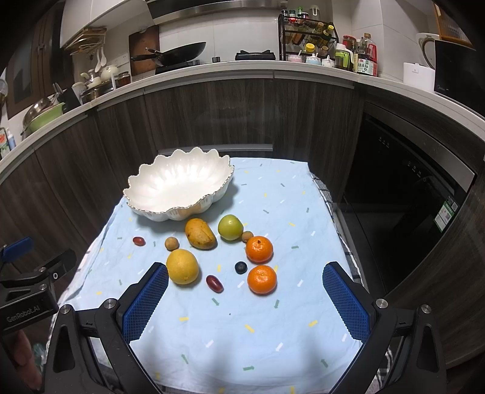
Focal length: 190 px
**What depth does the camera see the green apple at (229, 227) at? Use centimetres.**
33.5

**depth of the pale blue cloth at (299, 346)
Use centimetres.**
19.9

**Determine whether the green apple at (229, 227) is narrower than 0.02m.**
No

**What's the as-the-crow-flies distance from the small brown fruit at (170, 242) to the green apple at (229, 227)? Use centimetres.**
11.9

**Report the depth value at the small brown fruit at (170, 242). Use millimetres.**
334

